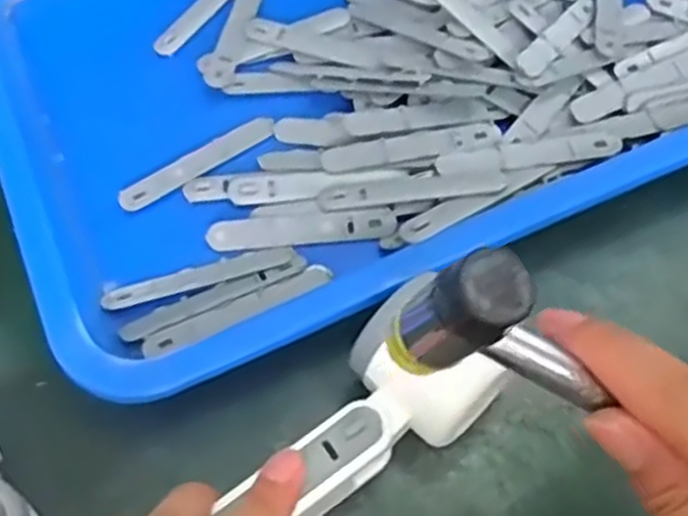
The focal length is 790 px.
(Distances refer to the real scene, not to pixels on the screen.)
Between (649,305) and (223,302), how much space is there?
0.673 feet

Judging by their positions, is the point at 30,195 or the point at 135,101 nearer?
the point at 30,195

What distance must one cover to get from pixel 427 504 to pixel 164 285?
0.158 meters

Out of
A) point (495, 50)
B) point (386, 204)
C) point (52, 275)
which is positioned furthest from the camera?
point (495, 50)

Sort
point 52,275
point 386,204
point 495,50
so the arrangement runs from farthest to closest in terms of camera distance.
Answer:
point 495,50 > point 386,204 > point 52,275

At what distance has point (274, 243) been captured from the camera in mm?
399

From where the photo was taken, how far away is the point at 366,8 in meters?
0.474

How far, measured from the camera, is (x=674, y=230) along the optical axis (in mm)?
403

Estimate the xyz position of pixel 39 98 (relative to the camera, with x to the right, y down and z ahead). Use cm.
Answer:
(-17.8, -9.3, 44.8)

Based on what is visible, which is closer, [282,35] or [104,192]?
[104,192]

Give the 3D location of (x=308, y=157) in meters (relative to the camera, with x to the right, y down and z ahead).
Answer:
(-0.019, -0.054, 0.419)

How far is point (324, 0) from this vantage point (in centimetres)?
48.8

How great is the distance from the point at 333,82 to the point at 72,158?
151 millimetres

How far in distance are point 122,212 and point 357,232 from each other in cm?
12.5

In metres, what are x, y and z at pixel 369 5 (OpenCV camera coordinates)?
(0.015, -0.155, 0.476)

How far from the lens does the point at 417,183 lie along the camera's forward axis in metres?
0.405

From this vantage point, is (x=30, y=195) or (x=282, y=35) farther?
(x=282, y=35)

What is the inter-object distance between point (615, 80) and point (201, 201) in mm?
241

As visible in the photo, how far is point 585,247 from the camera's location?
407 millimetres

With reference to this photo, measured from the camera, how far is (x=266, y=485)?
29.5 cm

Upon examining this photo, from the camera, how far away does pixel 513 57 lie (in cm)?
44.3

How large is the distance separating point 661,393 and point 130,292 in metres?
0.250

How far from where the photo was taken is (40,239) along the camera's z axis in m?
0.364
